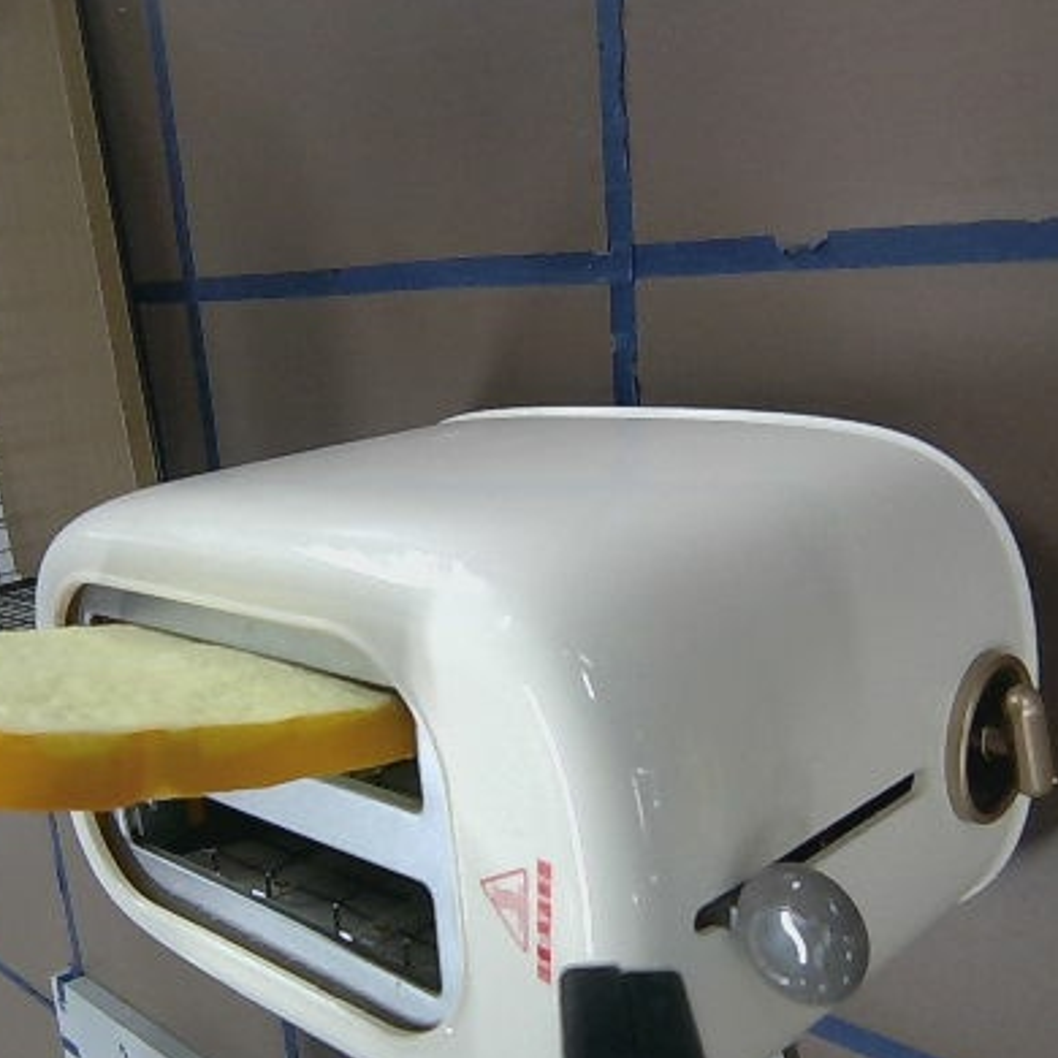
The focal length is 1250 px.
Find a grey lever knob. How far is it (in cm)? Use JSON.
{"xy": [798, 934], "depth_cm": 21.4}
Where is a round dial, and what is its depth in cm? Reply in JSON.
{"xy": [1005, 741], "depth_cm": 28.5}
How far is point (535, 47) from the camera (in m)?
0.385
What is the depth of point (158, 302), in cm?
56.5
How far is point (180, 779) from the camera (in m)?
0.221
